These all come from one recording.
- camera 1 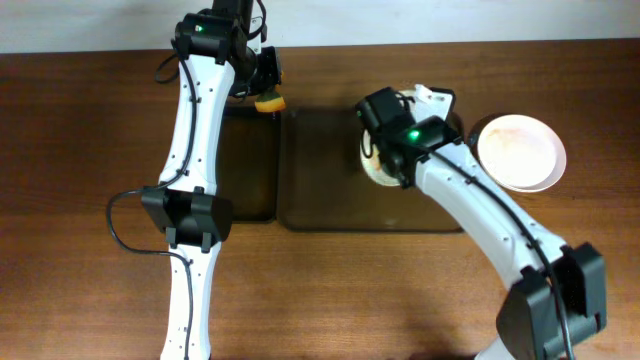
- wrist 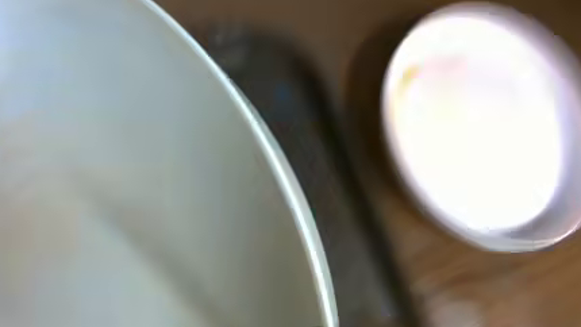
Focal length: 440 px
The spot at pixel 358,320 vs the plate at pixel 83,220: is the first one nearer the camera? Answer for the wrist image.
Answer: no
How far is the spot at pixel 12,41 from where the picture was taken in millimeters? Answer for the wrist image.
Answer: 111
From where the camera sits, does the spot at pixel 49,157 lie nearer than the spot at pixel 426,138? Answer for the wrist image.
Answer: yes
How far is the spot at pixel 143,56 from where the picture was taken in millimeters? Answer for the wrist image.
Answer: 99
